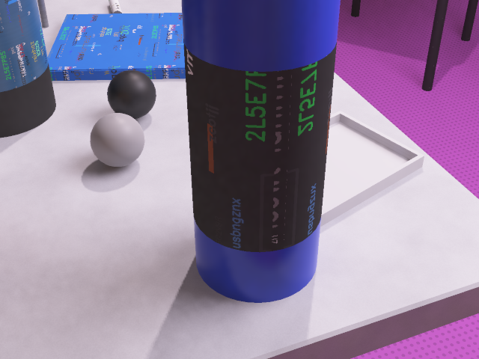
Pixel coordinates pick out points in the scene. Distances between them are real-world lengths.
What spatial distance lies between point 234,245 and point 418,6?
2.202 metres

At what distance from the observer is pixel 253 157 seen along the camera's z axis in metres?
0.333

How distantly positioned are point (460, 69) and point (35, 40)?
1.686 meters

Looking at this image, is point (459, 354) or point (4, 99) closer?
point (4, 99)

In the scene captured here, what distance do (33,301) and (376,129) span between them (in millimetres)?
299

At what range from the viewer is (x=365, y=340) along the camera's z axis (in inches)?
15.41

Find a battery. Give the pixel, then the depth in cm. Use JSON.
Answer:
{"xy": [114, 7], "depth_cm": 72.8}

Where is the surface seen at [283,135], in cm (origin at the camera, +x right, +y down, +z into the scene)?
(2.1, -2.1, 32.7)

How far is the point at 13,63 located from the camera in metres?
0.511

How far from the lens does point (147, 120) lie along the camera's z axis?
1.836 feet

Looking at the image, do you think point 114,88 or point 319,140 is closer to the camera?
point 319,140

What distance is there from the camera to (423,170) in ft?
1.640

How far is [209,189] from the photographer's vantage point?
35.8 centimetres

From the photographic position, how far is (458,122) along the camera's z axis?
1.750m

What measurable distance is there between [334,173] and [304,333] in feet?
0.495

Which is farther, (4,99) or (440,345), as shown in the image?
(440,345)

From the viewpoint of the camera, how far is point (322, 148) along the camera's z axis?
0.352 metres

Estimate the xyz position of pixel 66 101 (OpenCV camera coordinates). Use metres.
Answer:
(-0.150, -0.068, 0.585)
